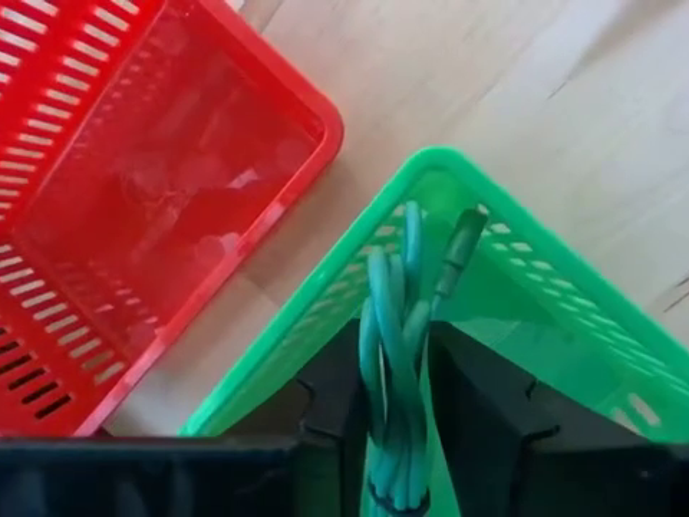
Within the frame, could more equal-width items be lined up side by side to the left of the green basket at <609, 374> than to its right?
Yes.

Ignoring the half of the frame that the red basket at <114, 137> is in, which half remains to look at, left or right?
Right.

